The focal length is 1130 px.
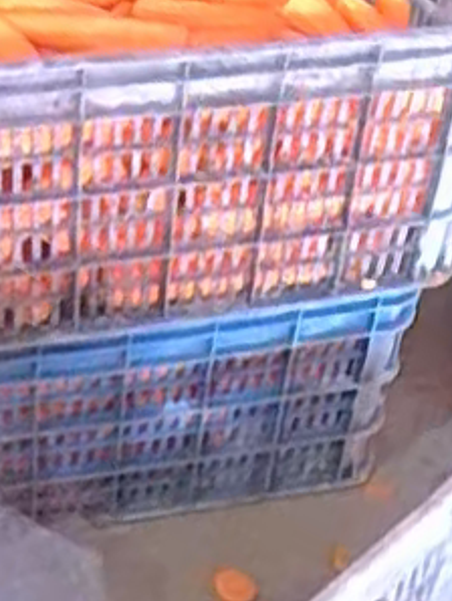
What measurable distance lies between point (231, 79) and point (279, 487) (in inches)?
20.11

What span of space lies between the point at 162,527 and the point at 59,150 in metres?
0.472

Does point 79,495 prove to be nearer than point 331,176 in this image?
No

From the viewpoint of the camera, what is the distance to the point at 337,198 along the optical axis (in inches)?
40.15

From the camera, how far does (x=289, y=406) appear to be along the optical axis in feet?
3.878

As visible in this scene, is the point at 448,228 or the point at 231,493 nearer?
the point at 448,228

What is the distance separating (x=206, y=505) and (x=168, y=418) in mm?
143

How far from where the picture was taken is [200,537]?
119.3 cm

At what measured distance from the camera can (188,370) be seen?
1095 mm

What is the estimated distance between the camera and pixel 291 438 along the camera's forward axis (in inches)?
47.70

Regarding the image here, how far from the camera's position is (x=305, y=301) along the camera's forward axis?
1.078m

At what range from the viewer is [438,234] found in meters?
1.081

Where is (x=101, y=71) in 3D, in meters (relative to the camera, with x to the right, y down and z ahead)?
(-0.094, -0.174, 0.846)

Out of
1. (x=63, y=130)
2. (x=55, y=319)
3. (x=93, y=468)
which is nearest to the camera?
(x=63, y=130)

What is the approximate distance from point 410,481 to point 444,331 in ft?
1.153

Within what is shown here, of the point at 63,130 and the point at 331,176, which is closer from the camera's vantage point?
the point at 63,130

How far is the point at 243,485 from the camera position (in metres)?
1.231

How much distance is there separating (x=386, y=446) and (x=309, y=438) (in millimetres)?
119

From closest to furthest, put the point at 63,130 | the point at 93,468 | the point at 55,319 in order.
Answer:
the point at 63,130, the point at 55,319, the point at 93,468

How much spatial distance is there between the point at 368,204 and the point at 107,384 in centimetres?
29.5

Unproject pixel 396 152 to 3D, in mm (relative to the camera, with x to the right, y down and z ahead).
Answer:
(151, -132, 1013)

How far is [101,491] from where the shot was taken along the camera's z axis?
1.167m

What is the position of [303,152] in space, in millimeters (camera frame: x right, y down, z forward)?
(67, -128, 977)
